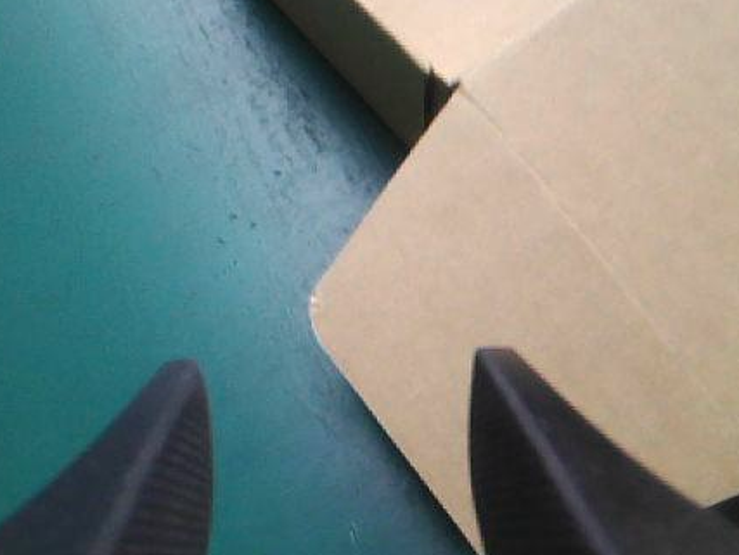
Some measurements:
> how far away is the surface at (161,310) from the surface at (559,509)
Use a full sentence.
The vector from the surface at (559,509) to the surface at (161,310) has a length of 32.2 cm.
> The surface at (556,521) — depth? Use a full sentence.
The surface at (556,521) is at a depth of 8.5 cm.
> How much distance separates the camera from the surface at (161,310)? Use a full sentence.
As far as I can tell, the surface at (161,310) is 38.6 cm from the camera.
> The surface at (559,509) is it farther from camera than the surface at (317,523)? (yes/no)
no
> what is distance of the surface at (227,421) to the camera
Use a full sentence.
The surface at (227,421) is at a depth of 36.9 cm.
